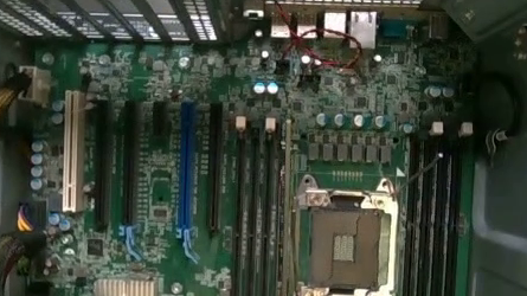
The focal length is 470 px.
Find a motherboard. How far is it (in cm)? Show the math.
Position in the image: (240, 195)
Opposite edges: (47, 229), (470, 212)
Apparent size = √((470 − 47)² + (229 − 212)²) = 423 px
Physical size ≈ 30.7 cm
Depth = focal length × physical size / apparent size = 470 × 30.7 / 423 = 34.1 cm
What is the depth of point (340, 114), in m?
0.339
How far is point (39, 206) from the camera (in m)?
0.336
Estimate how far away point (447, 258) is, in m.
0.338
